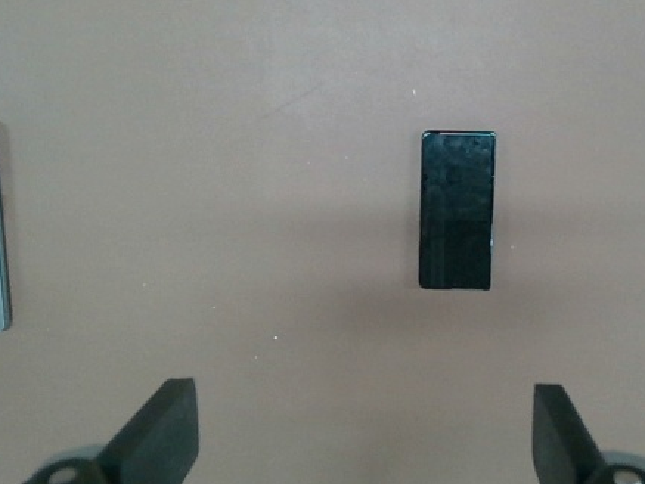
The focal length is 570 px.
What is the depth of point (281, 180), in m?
0.563
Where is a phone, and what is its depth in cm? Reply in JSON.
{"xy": [458, 160], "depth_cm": 55.6}
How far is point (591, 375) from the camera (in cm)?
59.0
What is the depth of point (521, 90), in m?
0.555
